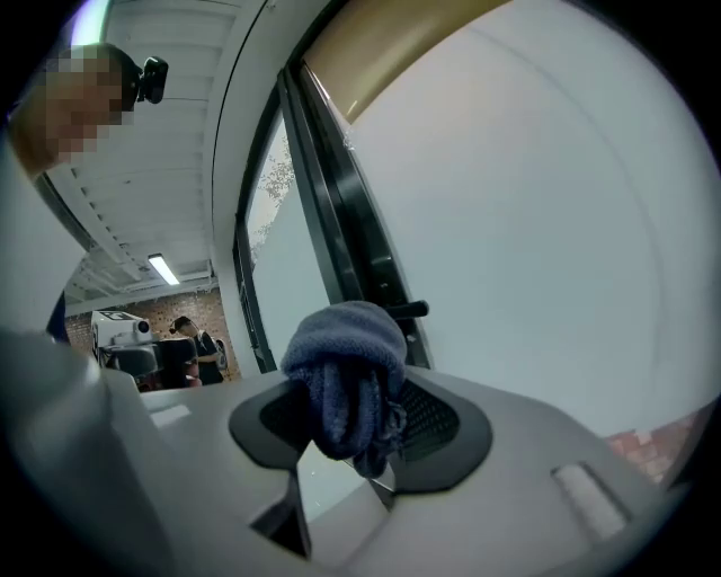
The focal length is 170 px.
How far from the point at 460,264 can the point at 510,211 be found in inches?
4.46

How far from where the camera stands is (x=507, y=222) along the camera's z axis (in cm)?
19.3

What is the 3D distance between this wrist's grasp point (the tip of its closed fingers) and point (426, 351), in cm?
25.6

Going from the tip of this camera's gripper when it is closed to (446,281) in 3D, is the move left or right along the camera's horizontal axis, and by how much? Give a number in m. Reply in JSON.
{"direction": "right", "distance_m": 0.156}

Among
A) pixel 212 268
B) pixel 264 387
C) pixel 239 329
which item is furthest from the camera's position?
pixel 212 268

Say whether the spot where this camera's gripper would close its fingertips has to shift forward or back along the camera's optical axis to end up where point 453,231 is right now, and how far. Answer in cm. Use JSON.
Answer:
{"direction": "forward", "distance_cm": 14.8}

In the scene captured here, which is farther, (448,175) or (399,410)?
(448,175)

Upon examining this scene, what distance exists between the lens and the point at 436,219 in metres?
0.27

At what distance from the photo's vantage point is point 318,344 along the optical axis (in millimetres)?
79

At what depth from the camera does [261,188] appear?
1088 mm

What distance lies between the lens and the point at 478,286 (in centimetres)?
24.0

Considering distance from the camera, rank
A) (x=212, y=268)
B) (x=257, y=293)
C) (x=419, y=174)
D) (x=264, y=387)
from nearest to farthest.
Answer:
(x=264, y=387)
(x=419, y=174)
(x=257, y=293)
(x=212, y=268)

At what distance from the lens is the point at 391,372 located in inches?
3.27

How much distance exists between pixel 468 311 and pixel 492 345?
0.07 metres

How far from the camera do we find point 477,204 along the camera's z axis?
219 mm

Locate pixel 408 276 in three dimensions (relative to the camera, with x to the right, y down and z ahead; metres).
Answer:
(0.094, -0.014, 0.327)

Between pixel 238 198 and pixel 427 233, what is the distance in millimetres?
2162

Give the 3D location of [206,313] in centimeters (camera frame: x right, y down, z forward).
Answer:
(-324.2, 63.5, 281.1)

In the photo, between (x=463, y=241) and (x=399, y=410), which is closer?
(x=399, y=410)

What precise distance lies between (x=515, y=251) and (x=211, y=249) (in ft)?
11.85

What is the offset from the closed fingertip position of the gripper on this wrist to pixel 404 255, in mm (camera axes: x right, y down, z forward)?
(94, -109, 220)

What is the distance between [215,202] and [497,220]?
2.38m

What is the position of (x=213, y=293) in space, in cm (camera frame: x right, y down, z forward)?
(-320.2, 21.5, 299.8)

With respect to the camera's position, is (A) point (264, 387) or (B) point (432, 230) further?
(B) point (432, 230)

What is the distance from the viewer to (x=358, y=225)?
14.80 inches

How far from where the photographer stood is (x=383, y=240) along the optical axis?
0.34 m

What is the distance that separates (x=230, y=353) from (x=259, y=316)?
161.5cm
